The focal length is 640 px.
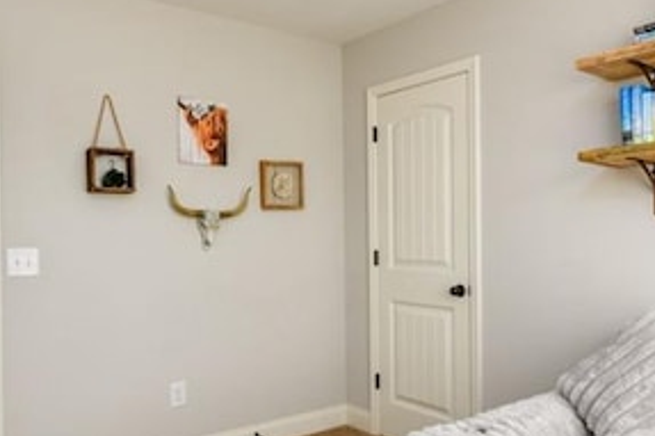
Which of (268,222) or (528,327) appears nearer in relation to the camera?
(528,327)

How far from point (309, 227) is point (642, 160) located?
1.98 meters

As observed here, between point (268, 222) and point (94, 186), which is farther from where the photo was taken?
point (268, 222)

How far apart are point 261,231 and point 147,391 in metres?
1.04

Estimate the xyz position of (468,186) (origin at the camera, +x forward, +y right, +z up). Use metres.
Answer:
(3.17, 0.70, 0.15)

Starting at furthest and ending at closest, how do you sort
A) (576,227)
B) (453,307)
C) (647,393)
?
(453,307) → (576,227) → (647,393)

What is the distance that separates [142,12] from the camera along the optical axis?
326cm

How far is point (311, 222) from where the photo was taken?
3834mm

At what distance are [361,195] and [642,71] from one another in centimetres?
178

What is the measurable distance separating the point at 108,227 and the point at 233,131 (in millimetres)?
864

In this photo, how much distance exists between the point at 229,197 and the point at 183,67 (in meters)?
0.71

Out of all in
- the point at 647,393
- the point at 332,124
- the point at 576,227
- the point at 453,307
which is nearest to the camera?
the point at 647,393

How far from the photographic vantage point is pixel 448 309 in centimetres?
330

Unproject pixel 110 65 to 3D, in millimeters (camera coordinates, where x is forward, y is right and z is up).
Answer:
(3157, -1043, 731)

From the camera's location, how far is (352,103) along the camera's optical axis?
391 cm

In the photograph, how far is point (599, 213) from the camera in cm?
261

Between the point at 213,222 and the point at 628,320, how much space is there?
2.04 meters

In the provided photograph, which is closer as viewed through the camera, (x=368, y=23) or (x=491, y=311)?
(x=491, y=311)

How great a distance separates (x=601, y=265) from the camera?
260 centimetres

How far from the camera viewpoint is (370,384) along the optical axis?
3.75m

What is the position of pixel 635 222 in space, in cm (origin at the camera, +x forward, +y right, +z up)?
(249, 121, -2)

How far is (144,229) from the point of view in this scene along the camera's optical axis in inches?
127

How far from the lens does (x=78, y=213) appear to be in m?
3.04
